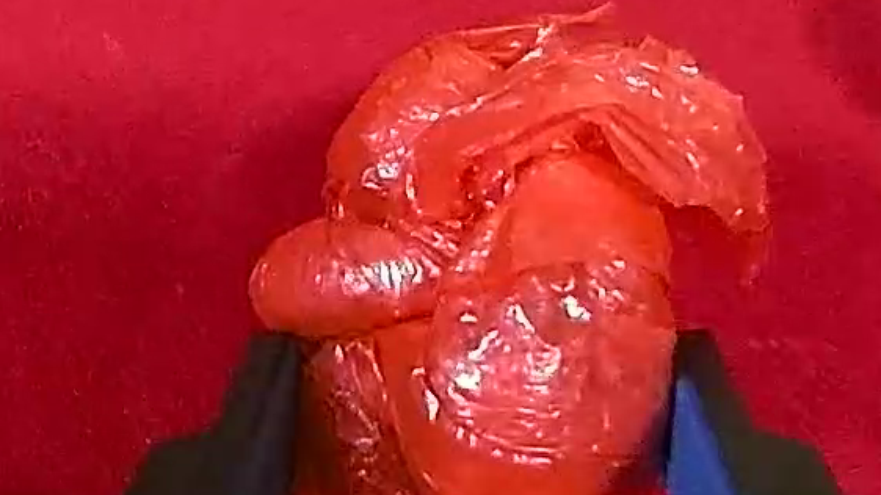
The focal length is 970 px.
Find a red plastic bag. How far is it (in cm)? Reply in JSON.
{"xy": [477, 290], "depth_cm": 10.5}
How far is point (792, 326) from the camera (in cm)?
18.4
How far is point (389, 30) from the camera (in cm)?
22.9
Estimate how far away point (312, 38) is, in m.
0.23
